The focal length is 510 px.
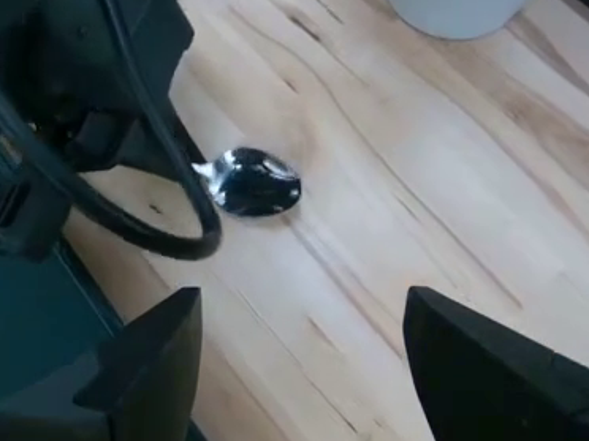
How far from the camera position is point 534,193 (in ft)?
1.049

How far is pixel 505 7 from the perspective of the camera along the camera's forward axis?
1.067 ft

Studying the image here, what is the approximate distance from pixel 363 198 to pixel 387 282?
5.3 cm

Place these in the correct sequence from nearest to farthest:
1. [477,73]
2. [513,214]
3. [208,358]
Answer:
[208,358] → [513,214] → [477,73]

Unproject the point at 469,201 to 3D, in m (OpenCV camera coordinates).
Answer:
(0.104, -0.011, 0.318)

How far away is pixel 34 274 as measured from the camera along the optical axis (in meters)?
0.301

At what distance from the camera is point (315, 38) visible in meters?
0.347

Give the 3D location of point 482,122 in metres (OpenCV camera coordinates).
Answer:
(0.116, -0.061, 0.332)

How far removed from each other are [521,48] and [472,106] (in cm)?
5.4

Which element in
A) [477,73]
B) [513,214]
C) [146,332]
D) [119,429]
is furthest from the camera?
[477,73]

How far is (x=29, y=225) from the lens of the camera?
8.49 inches

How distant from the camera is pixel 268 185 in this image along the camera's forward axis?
0.310m

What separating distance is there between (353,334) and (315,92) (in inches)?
6.09

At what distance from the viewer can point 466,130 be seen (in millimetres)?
330

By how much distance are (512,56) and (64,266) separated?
313mm

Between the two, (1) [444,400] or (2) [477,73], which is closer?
(1) [444,400]

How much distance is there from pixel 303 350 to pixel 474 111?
18.3 cm

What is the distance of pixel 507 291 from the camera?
304 millimetres

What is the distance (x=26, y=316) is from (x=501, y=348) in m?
0.291

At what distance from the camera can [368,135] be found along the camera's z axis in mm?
329

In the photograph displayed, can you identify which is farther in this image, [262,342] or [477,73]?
[477,73]

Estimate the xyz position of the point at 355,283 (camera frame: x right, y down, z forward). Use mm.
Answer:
(35, 37, 304)

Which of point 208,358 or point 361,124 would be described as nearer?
point 208,358
